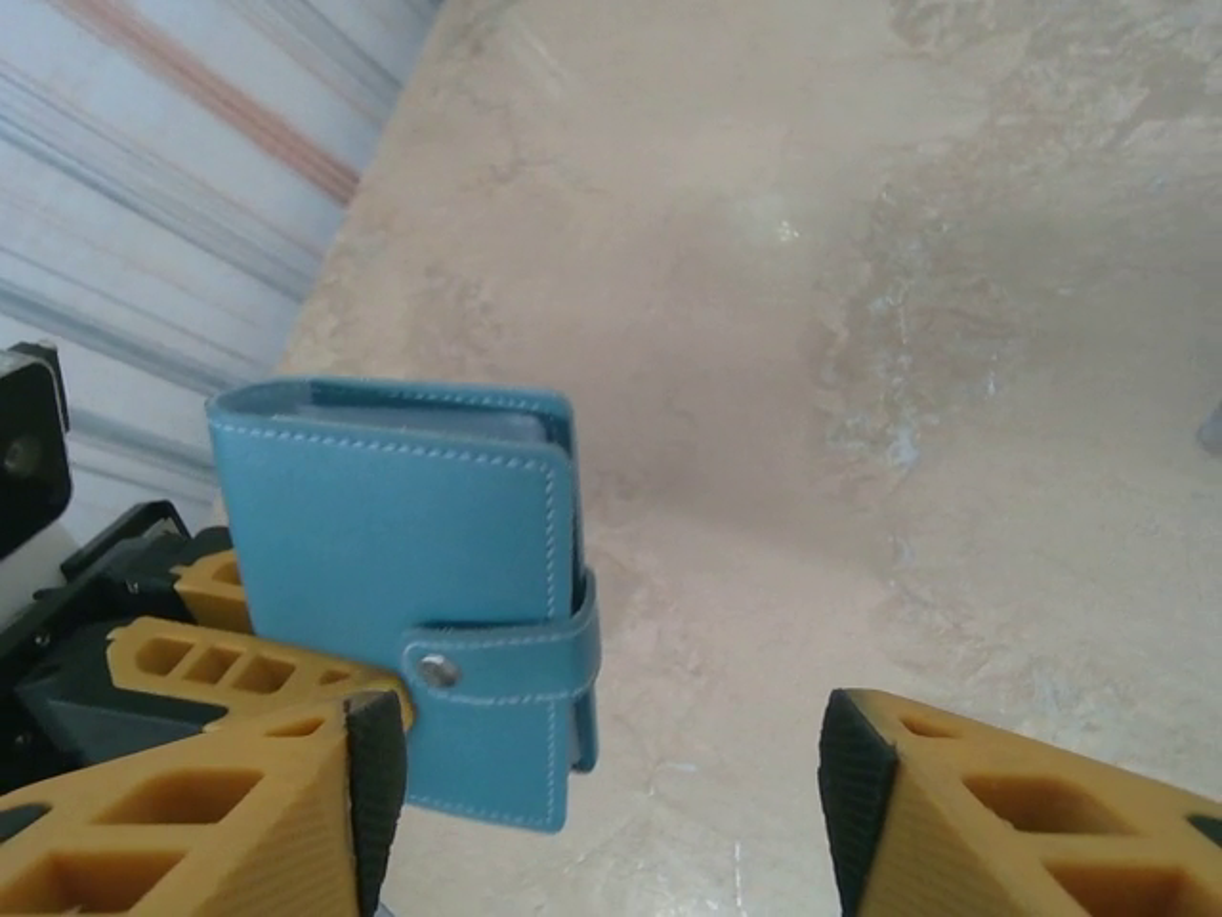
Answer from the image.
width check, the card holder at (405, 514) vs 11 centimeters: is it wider No.
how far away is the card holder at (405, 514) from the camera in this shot 14.5 centimeters.
